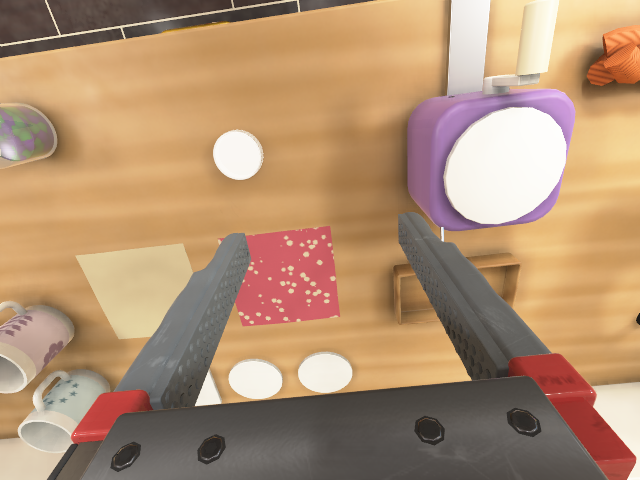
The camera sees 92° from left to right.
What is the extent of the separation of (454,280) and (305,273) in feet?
1.209

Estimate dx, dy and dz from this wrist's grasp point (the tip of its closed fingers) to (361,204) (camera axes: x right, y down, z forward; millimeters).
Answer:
(54, -46, 250)

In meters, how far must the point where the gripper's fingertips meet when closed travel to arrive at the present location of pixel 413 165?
0.237

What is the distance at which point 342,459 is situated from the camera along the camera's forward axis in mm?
49

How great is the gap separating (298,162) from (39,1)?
4.185 ft

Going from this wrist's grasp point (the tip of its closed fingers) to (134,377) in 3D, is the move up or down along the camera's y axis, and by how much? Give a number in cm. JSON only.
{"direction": "down", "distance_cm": 3.8}

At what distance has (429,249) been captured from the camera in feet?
0.411

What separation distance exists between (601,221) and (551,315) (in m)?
0.164

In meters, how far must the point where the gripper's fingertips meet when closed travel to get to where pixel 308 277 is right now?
0.305

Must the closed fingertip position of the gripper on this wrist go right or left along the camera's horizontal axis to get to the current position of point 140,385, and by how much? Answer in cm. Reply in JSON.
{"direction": "left", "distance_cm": 4.7}

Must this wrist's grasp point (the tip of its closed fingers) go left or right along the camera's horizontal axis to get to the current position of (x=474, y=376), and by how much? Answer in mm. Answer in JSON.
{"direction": "right", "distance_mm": 41}

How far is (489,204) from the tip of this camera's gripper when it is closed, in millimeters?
217

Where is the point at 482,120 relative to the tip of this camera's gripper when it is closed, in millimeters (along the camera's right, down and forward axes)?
(141, -103, 104)

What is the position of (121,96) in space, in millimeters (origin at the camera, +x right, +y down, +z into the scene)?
(-229, -165, 360)

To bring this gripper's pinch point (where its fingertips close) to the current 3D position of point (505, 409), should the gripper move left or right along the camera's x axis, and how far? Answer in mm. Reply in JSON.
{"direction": "right", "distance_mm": 30}

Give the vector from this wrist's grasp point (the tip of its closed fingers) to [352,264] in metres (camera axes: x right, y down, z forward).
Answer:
(0.047, 0.038, 0.291)

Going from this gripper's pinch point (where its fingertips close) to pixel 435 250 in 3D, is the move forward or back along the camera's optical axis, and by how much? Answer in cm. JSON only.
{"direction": "back", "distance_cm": 4.6}

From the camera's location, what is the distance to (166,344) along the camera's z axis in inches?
3.66

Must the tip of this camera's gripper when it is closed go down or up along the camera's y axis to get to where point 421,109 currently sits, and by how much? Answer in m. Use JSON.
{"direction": "up", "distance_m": 0.140}

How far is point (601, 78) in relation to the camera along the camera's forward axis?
1.102 feet
